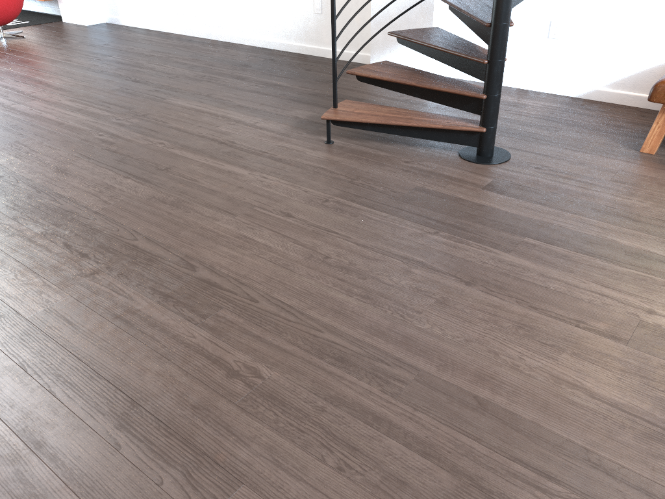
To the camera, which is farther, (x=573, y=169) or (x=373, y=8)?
(x=373, y=8)

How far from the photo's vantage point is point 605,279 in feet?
7.48

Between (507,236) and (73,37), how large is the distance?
250 inches

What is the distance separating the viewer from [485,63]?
3130 millimetres

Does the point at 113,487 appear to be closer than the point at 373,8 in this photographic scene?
Yes

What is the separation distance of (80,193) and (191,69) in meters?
2.69

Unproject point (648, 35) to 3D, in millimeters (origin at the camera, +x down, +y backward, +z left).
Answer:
(-1454, -3914, -2147)

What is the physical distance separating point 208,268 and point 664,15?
3459mm

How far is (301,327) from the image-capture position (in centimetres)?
207

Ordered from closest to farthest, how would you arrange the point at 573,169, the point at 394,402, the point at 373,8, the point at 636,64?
the point at 394,402 → the point at 573,169 → the point at 636,64 → the point at 373,8

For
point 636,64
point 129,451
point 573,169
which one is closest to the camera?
point 129,451

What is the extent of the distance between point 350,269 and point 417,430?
0.87 metres

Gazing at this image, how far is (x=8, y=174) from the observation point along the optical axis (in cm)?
335

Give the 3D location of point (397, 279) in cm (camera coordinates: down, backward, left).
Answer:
(12, -232, -26)

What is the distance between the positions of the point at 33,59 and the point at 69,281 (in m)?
4.61

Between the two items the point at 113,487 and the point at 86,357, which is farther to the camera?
the point at 86,357

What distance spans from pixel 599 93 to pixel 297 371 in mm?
3518

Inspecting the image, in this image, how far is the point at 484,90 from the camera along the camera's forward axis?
322 centimetres

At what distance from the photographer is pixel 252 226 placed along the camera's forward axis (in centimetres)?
273

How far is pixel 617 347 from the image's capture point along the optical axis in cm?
193

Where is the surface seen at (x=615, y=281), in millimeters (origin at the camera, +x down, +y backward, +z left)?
(126, -2265, -1113)

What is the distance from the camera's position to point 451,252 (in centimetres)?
248

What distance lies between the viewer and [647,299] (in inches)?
85.0
